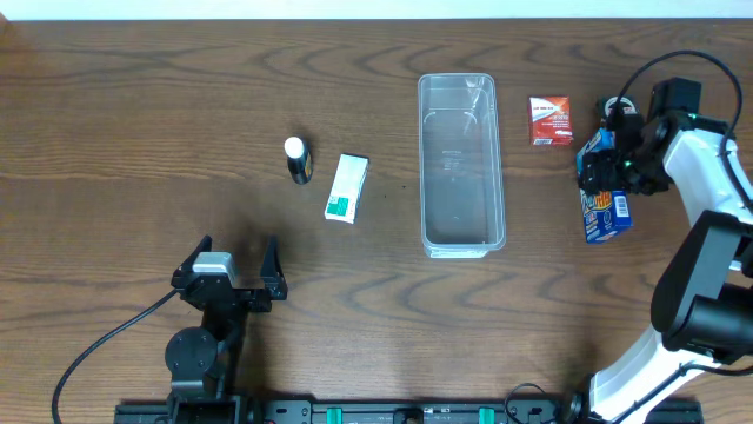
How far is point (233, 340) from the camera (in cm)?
67.8
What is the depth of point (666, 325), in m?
0.503
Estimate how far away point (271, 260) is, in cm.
71.6
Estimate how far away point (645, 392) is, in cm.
59.9
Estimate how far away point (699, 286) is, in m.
0.481
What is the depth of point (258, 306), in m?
0.718
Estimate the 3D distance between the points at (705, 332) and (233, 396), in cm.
51.2
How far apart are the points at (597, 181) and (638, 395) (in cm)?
34.9
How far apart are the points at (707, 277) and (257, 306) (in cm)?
51.9
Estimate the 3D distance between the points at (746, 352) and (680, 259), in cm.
10.1
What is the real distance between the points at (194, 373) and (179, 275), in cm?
16.5
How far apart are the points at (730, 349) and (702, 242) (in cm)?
11.1
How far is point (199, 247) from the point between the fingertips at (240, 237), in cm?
5.7
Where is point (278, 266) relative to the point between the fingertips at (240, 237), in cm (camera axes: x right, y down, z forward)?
5.5, 4.1, -1.1
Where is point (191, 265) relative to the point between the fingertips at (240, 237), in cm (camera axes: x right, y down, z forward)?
-5.4, 3.5, -4.6
